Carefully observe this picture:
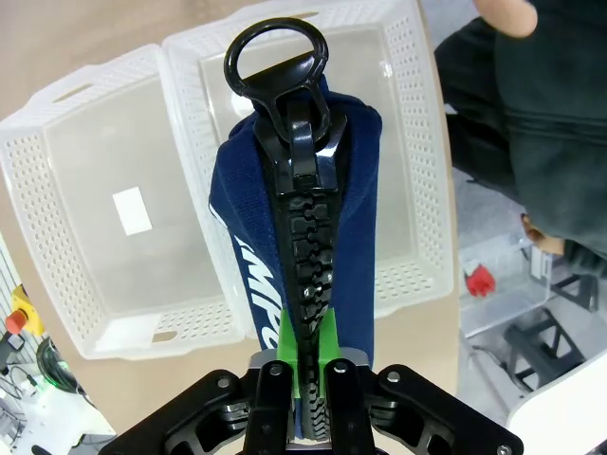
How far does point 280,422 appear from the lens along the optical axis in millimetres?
78

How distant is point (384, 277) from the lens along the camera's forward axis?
0.363 metres

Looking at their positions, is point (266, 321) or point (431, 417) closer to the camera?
point (431, 417)

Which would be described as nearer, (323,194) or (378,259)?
(323,194)

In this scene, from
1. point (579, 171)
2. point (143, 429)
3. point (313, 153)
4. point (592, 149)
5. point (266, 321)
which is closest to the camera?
point (143, 429)

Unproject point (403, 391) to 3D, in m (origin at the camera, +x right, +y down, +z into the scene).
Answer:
(0.028, 0.045, 0.089)

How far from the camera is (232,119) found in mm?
323

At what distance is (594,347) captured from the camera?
1.454 metres

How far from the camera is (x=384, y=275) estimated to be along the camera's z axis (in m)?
0.365

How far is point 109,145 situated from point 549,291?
174.9cm

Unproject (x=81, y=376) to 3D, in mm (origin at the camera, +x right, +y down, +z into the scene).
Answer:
(-363, 228, 434)

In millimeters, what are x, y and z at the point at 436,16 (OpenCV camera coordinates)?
(450, -760, 971)

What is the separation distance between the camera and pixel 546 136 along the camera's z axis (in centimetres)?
30.0

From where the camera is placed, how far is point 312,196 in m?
0.109

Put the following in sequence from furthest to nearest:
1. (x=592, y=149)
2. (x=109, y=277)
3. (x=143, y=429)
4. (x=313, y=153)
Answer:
(x=109, y=277) > (x=592, y=149) > (x=313, y=153) > (x=143, y=429)

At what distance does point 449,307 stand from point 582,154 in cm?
25.3

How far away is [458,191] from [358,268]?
1.321 metres

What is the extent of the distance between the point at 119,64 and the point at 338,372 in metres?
0.286

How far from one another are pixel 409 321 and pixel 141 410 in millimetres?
435

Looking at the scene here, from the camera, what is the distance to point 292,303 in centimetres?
11.6

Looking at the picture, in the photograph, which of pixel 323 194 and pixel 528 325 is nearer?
pixel 323 194

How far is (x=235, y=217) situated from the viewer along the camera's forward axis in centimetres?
12.2

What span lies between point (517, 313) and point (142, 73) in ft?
5.400
